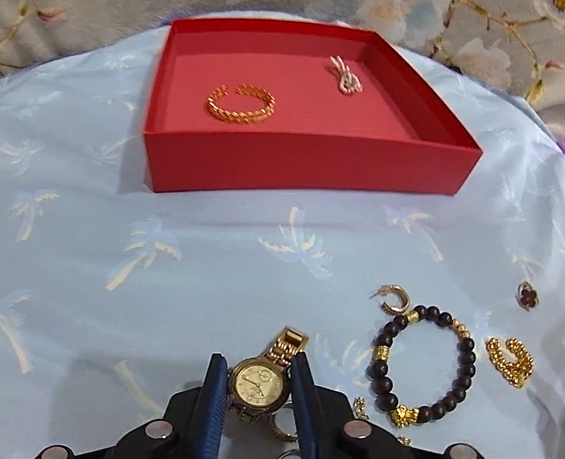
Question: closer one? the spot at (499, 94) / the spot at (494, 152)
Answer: The spot at (494, 152).

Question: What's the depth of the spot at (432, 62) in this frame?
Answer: Around 43.4 cm.

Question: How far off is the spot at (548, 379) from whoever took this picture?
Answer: Around 15.1 cm.

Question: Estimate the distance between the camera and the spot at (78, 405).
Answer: Around 11.2 cm.

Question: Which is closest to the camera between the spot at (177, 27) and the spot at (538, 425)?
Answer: The spot at (538, 425).

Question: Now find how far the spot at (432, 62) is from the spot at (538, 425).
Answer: Around 46.6 cm.

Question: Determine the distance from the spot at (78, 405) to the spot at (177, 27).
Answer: Around 37.7 cm.

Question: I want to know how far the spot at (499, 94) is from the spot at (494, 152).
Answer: Around 21.5 cm.

